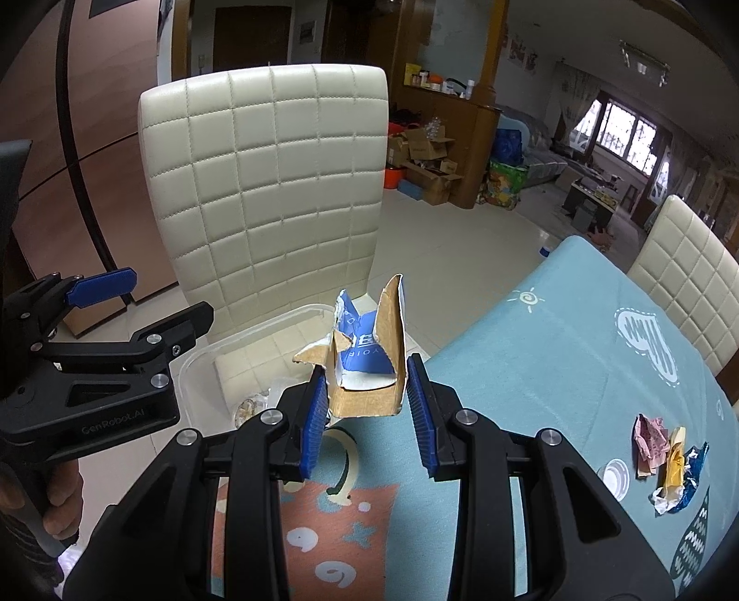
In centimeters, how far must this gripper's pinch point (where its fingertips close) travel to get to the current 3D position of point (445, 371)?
10.3

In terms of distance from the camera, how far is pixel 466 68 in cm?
168.1

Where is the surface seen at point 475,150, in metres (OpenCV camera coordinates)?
(0.782, -1.071, 1.792)

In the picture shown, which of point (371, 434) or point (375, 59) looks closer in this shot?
point (371, 434)

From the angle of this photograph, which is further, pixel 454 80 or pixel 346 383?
pixel 454 80

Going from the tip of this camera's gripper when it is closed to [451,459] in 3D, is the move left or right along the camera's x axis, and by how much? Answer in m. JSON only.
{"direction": "right", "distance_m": 0.021}

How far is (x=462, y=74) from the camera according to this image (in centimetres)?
173.5

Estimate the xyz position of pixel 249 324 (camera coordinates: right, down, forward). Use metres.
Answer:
(-0.232, 0.054, 0.520)

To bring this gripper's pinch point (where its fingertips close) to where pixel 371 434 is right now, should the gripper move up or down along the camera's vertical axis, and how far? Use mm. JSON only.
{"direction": "down", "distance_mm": 53}

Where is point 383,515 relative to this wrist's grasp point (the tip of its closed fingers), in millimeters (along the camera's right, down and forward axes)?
(8, 91, 2)

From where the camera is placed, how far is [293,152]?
37.1 cm

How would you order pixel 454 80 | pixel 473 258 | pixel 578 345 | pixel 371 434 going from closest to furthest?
pixel 371 434 → pixel 578 345 → pixel 473 258 → pixel 454 80

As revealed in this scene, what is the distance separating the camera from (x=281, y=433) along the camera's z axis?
7.4cm

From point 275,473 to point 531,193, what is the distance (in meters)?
3.513

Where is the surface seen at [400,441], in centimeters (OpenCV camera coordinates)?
(2.0, 9.4, 16.7)

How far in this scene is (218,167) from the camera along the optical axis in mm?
316

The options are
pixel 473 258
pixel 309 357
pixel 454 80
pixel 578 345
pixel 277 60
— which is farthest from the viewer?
pixel 277 60

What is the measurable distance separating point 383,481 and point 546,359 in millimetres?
182

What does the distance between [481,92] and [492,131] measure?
31.0 cm

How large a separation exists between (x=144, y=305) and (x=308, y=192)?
123.5 centimetres

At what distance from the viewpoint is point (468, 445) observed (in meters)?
0.067

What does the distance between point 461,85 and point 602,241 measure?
2049mm

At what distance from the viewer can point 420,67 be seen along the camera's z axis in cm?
180.6

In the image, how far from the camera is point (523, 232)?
1.998 metres

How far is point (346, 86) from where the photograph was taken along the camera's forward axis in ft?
1.132

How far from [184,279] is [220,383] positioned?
0.183 metres

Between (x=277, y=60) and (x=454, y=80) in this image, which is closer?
(x=454, y=80)
